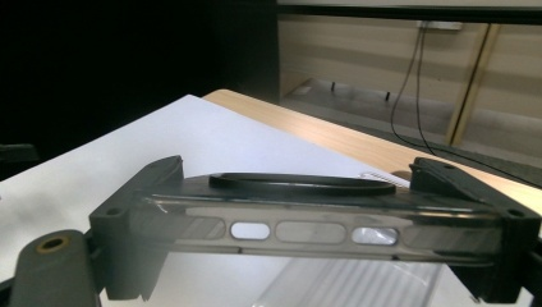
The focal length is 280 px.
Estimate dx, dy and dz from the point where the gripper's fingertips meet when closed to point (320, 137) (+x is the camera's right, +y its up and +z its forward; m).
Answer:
(0.086, 0.036, 0.422)

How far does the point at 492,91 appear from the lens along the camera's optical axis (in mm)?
1207

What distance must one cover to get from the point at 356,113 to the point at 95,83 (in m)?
1.486

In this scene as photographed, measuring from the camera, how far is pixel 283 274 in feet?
0.983

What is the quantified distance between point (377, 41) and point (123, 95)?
1.187m

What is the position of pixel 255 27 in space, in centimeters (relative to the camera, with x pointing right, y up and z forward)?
(-7.5, 60.8, 134.3)

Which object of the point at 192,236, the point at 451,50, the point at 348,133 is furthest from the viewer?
the point at 451,50

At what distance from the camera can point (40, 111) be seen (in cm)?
76.4

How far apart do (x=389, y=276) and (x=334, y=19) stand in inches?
57.73

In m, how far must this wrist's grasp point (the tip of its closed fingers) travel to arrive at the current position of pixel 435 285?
0.251

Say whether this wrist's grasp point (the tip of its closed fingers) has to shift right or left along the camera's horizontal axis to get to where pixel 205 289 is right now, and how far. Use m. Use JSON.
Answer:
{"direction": "left", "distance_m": 0.079}

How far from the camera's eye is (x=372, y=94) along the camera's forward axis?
2.006 metres

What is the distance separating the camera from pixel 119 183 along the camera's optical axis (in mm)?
463

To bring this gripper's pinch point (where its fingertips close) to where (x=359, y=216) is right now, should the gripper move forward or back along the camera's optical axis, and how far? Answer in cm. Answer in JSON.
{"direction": "back", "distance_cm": 4.9}

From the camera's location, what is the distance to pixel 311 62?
1.710 metres

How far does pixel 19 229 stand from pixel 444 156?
1630mm

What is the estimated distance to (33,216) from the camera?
16.54 inches

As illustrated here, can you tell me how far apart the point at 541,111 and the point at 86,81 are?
171.2cm

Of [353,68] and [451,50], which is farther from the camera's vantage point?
[353,68]

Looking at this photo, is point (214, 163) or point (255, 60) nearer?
point (214, 163)

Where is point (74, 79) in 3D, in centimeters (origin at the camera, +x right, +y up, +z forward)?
(-58.5, 21.8, 82.3)

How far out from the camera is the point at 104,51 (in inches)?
34.72

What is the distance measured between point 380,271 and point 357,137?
279 mm

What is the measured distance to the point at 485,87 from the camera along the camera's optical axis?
1218 mm

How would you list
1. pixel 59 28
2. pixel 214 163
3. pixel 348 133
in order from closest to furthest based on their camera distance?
pixel 214 163, pixel 348 133, pixel 59 28

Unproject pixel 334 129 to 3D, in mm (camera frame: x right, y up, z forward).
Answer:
(125, 45, 548)

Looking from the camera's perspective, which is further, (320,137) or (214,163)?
(320,137)
